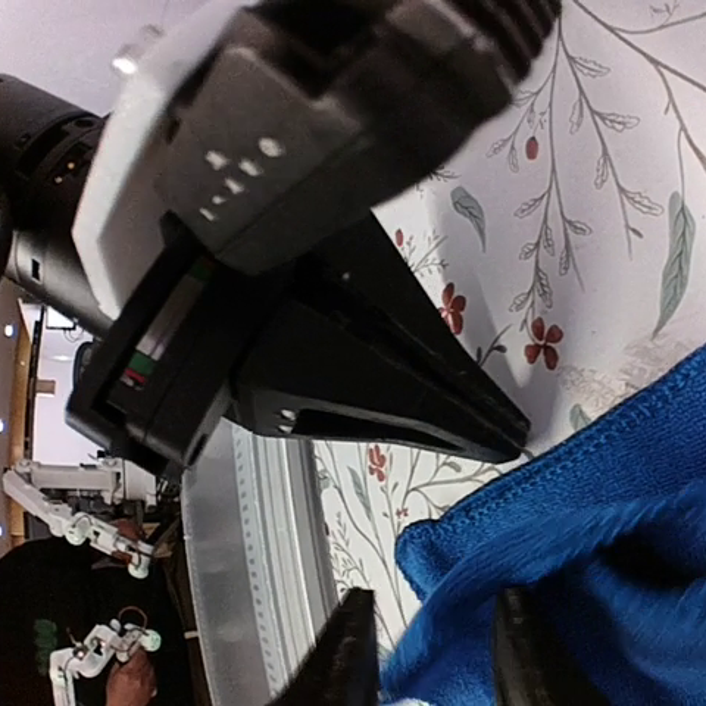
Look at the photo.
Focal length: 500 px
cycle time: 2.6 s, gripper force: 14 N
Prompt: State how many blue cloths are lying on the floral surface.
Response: There is one blue cloth on the floral surface.

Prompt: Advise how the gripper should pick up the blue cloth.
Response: Pinch it by a raised fold or an edge and lift it gently so it doesn't snag.

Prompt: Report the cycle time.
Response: 2.6 s

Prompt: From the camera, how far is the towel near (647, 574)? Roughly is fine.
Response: 10 cm

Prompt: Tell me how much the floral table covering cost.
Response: I can't tell its price from the photo.

